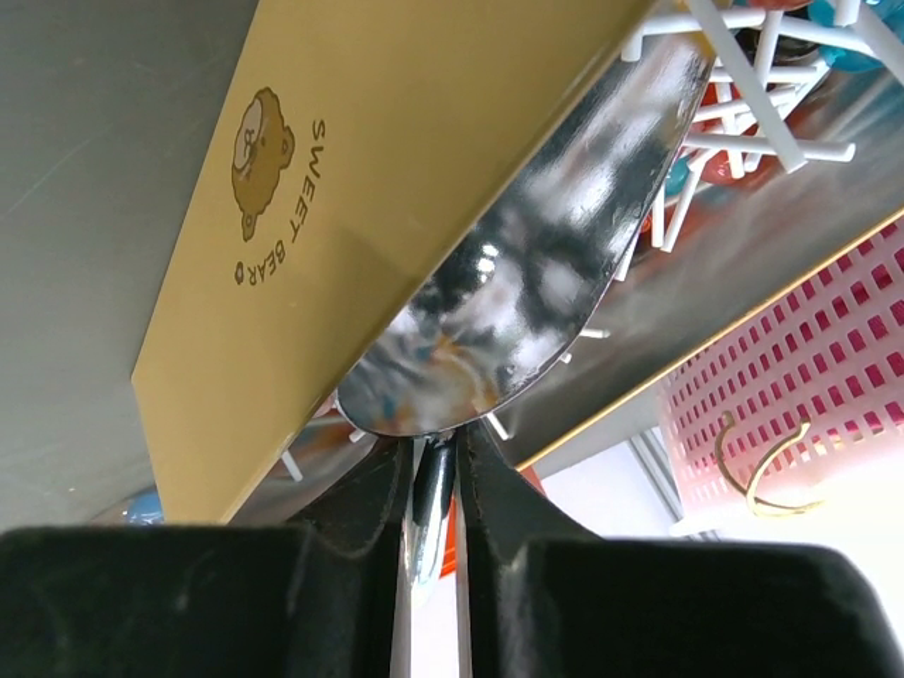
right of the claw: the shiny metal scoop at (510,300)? yes
